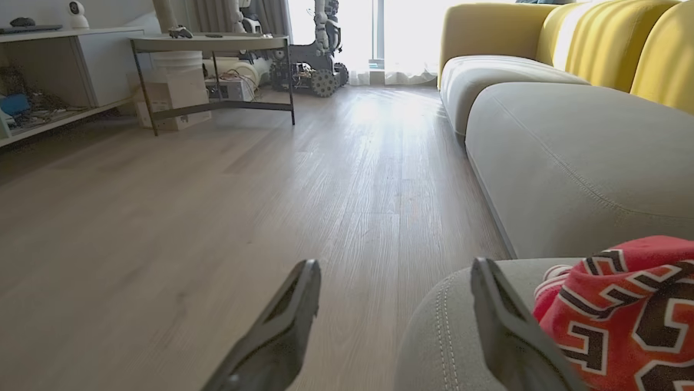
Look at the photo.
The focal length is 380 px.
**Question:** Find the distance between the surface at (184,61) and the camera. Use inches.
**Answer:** 89.4 in

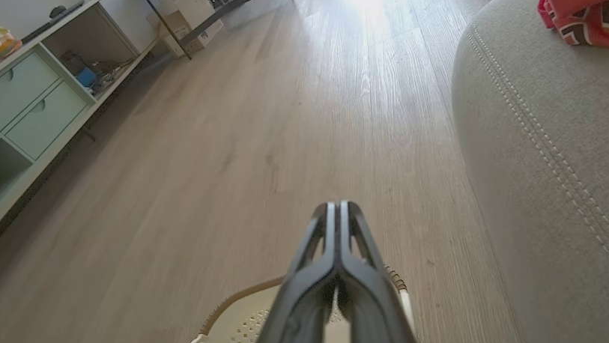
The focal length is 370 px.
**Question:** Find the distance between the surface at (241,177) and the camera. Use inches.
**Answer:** 42.2 in

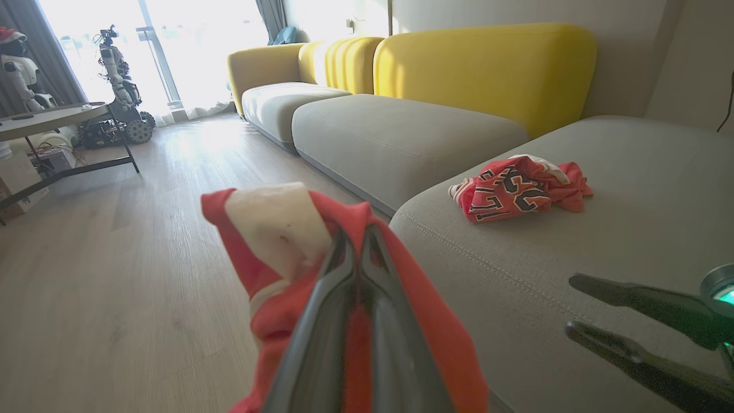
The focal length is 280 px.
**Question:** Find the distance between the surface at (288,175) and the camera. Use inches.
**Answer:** 65.4 in

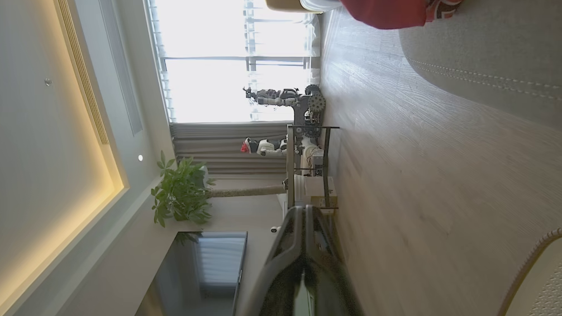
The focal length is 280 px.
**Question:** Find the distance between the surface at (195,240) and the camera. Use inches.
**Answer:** 118.3 in

